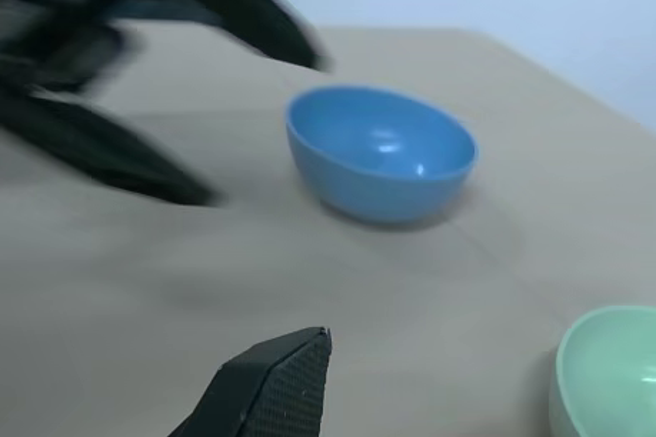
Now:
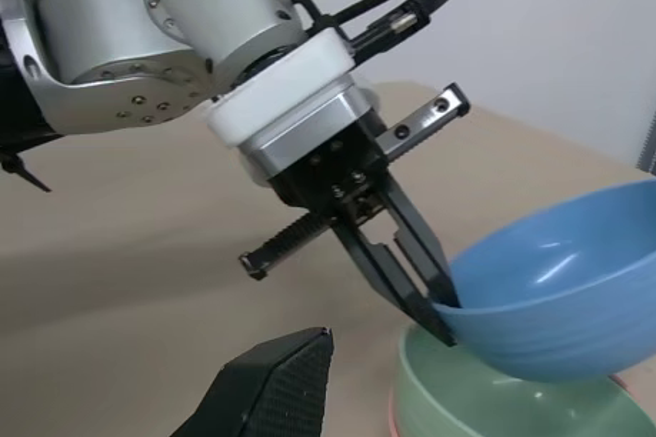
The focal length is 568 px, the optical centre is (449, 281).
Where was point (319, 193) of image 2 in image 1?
moved
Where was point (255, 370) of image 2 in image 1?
on the gripper
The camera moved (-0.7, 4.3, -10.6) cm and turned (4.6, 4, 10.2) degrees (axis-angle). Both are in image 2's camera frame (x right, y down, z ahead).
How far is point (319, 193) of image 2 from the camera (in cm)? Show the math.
In image 1: it moved, so can't triangulate
Estimated depth ≈ 23.7 cm
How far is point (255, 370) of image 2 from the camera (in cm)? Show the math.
In image 1: it moves with the camera, so can't triangulate
Estimated depth ≈ 7.6 cm
